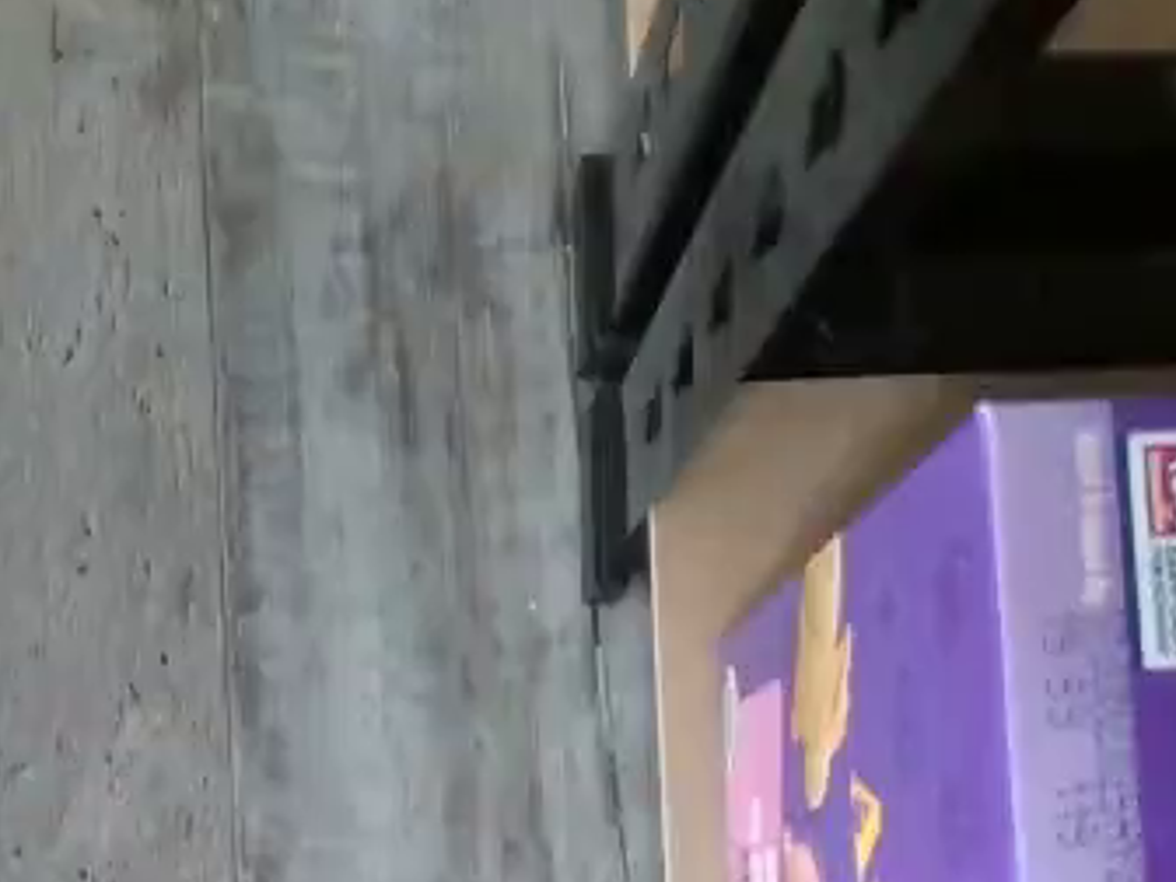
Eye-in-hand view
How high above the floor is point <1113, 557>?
27.4 centimeters

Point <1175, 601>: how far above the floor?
27.5 centimeters

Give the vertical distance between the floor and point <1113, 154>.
15.0 centimeters

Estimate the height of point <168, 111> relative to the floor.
0.0 centimeters

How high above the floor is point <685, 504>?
7.4 centimeters

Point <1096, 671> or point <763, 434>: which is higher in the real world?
point <1096, 671>

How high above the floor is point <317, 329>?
0.0 centimeters

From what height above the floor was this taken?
48.8 centimeters

